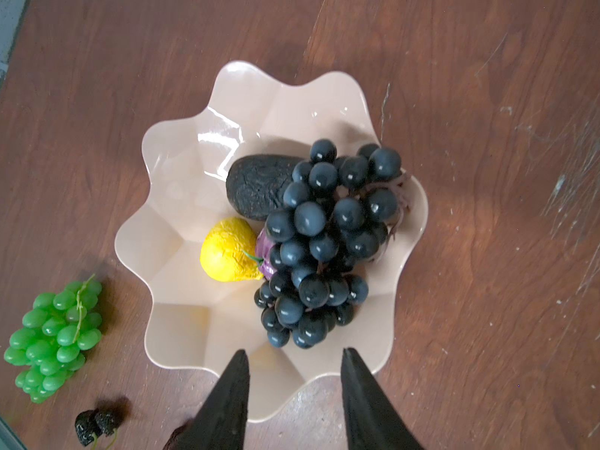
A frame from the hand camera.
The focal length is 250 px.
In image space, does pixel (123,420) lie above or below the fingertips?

below

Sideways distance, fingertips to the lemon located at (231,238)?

2.1 inches left

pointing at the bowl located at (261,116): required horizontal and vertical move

1.1 inches left; 2.5 inches up

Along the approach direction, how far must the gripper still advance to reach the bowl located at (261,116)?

about 7.3 inches

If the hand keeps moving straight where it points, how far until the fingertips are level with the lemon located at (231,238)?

about 4.8 inches

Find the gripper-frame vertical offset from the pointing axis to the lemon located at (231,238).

0.9 inches down

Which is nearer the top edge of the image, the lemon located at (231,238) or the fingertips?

the lemon located at (231,238)

